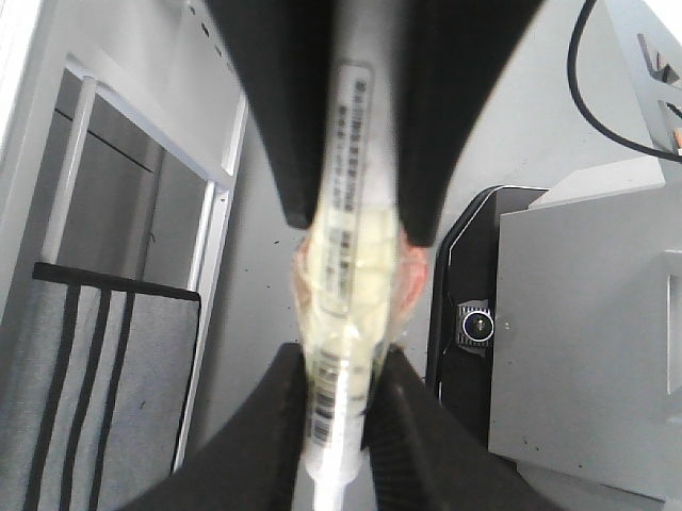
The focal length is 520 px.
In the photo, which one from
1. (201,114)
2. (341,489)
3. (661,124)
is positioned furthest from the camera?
(201,114)

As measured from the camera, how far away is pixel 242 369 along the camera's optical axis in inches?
40.66

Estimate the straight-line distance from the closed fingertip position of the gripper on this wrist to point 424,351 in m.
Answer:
0.935

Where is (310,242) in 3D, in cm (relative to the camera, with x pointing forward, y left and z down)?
(9.4, 0.6, 0.1)

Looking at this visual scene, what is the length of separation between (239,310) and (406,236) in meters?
1.000

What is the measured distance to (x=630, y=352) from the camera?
1.708 ft

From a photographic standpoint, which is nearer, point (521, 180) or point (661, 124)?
point (661, 124)

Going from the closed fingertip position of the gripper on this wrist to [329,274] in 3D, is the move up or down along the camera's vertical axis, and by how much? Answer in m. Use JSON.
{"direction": "up", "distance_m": 0.026}

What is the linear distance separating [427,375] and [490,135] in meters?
0.502

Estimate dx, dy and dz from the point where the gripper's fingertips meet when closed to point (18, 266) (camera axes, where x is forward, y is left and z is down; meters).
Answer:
(0.215, 0.201, -0.013)

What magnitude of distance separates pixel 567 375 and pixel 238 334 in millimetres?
635

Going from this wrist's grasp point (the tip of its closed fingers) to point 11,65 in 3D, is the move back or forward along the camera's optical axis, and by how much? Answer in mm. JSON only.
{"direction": "forward", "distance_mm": 144}

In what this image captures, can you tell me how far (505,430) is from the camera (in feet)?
2.528

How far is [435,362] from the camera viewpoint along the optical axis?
0.958 metres

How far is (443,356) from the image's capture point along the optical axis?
3.023 ft

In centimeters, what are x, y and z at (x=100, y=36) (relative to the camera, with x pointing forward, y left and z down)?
(38.1, 17.3, -14.2)

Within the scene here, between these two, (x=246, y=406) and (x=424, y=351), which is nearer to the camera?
(x=246, y=406)

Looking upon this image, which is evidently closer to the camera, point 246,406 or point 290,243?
point 246,406

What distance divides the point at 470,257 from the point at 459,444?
2.834ft

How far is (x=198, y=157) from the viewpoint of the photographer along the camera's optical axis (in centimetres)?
56.8

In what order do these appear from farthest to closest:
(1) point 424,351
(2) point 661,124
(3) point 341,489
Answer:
(1) point 424,351 > (2) point 661,124 > (3) point 341,489

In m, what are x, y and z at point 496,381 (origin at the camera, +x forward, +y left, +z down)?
(0.822, -0.240, 0.230)

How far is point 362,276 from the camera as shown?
90 millimetres

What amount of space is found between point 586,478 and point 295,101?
622 mm

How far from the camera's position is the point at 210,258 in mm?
652

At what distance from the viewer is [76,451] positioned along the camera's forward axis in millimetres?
401

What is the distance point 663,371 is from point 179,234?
0.892 meters
